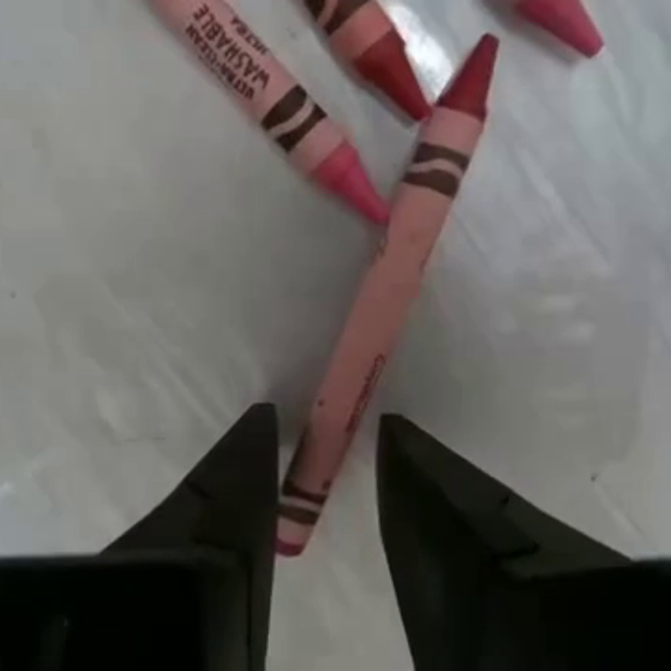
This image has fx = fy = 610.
If a person looks straight into the lens, is the pink-red crayon at x=429, y=187 on their left side relative to the red crayon at x=243, y=58?
Answer:
yes
If every pixel's x is replaced by the image width minus x, which side of the pink-red crayon at x=429, y=187 does the red crayon at x=243, y=58 land on, right or left?
Answer:
right
